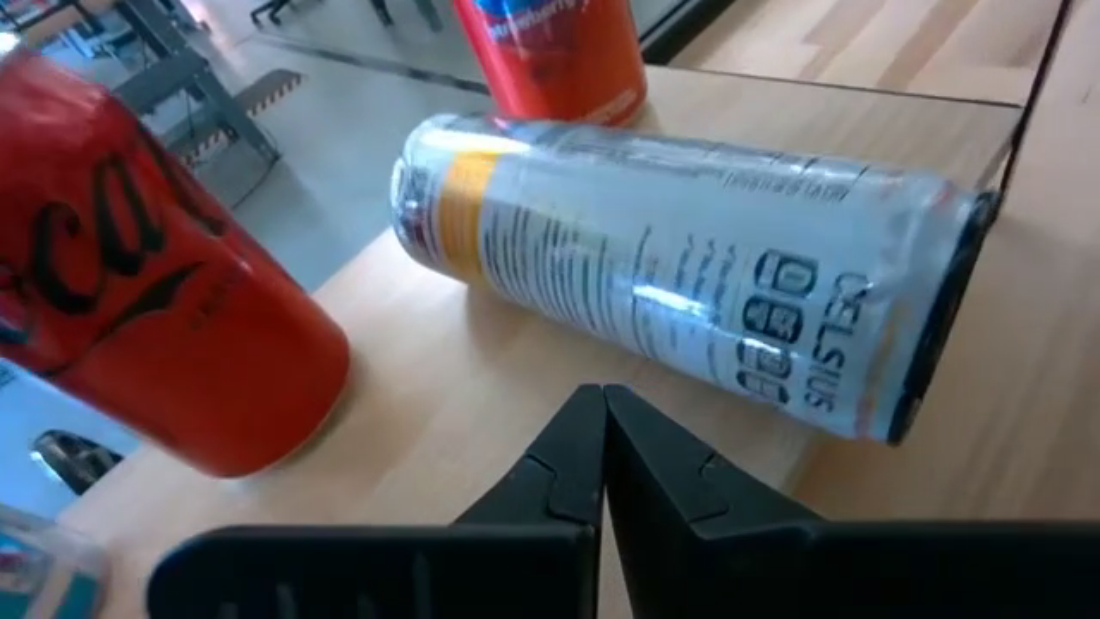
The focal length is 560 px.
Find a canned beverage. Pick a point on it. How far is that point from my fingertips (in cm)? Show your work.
Where the fingertips would meet: at (605, 411), depth ≈ 11.0 cm
Canned beverage: at (765, 265), depth ≈ 10.9 cm
Ahead = object depth - fingertip depth = 10.9 - 11.0 = -0.1 cm
Right of the fingertips ≈ 3.1 cm
Down from the fingertips ≈ -2.9 cm
Distance = sqrt(ahead^2 + right^2 + down^2) = sqrt((-0.1)^2 + 3.1^2 + (-2.9)^2) = 4.2 cm
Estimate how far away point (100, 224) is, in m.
0.121
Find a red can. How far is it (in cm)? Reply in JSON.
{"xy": [556, 45], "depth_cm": 20.1}
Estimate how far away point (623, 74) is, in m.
0.219
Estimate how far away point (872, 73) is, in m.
0.287
